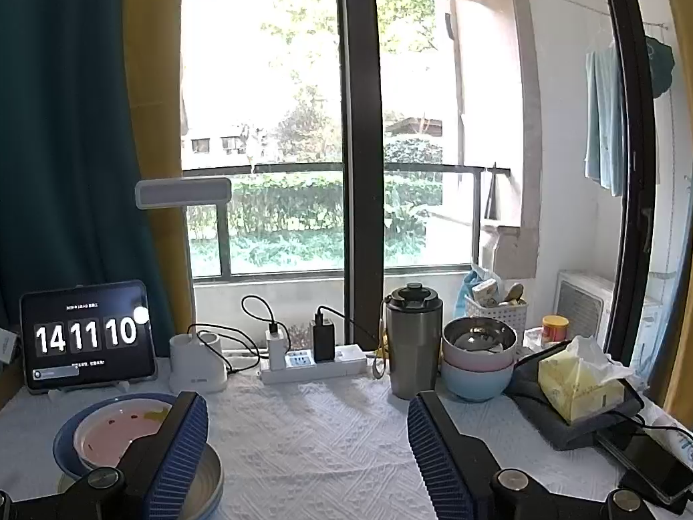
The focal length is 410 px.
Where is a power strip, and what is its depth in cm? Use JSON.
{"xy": [351, 360], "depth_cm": 71.4}
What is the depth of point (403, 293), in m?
0.613
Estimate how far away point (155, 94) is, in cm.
59.7
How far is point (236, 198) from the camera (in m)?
2.206
